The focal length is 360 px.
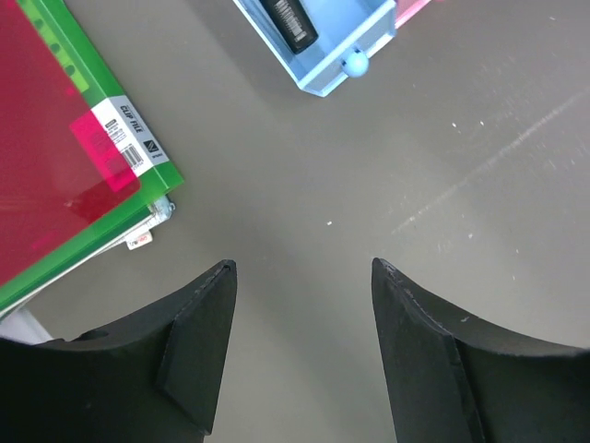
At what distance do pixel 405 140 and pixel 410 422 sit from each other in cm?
24.6

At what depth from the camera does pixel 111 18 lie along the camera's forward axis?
32.0 cm

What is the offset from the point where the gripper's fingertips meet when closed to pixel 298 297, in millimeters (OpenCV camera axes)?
(-2, 51, 189)

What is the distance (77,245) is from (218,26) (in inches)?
8.96

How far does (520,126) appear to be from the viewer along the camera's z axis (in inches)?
11.19

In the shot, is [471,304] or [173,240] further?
[173,240]

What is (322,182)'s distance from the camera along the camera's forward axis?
31.6cm

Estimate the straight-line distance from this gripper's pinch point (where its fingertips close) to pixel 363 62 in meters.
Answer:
0.175

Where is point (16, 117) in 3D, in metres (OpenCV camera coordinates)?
(-0.246, -0.090, 0.308)

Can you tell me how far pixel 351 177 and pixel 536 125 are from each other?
0.496 ft

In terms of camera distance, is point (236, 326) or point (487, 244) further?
point (236, 326)

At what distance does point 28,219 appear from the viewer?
0.314 metres

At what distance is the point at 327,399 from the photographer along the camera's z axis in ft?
1.152

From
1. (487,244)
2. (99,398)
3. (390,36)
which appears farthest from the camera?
(487,244)

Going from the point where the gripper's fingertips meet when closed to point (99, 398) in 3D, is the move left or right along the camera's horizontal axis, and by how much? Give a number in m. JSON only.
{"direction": "left", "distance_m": 0.032}

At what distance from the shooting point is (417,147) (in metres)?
0.299

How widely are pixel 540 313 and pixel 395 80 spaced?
233 millimetres

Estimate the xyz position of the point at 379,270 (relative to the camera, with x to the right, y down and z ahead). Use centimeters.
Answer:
(2.9, 1.8, 13.3)

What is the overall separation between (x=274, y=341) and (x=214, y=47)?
0.275m

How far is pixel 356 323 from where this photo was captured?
0.333 m

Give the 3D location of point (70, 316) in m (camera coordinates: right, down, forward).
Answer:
(-0.245, 0.100, 0.380)

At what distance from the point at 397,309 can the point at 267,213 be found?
0.763ft

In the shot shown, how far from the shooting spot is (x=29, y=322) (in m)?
0.393

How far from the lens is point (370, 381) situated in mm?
341

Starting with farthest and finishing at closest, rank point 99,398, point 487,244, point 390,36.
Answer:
point 487,244
point 390,36
point 99,398

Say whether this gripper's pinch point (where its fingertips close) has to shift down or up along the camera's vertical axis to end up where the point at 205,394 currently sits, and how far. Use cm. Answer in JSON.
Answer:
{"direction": "down", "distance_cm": 3.1}

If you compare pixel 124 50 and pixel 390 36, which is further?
pixel 124 50
